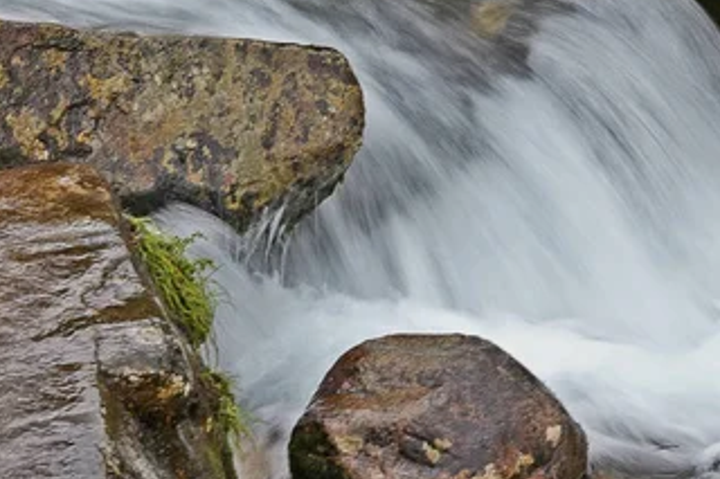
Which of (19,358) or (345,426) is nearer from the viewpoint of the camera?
(19,358)

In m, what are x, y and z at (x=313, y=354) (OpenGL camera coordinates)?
(-0.17, -0.41, -4.65)

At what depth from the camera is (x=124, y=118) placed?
14.7 feet

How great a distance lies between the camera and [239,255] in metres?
4.54

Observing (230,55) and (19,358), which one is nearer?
(19,358)

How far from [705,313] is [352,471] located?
2222mm

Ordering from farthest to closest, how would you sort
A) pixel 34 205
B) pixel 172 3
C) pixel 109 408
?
pixel 172 3, pixel 34 205, pixel 109 408

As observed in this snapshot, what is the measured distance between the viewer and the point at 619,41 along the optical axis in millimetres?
6457

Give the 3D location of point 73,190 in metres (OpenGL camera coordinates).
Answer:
(-0.77, 0.13, -3.43)

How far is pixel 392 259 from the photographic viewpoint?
5.16 meters

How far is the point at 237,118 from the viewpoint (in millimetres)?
4497

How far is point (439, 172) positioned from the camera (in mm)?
5443

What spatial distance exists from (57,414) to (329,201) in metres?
2.61

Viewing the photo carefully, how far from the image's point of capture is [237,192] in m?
4.39

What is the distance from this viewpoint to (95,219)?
325 centimetres

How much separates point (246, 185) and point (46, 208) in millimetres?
1174

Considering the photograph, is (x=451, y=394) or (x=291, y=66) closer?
(x=451, y=394)

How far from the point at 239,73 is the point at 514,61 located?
1.84 metres

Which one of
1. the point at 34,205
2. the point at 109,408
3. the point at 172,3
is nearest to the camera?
the point at 109,408

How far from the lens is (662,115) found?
6282 millimetres

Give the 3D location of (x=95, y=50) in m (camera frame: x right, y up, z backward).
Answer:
(-0.94, 0.67, -4.60)

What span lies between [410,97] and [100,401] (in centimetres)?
325

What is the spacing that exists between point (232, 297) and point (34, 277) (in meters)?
1.58
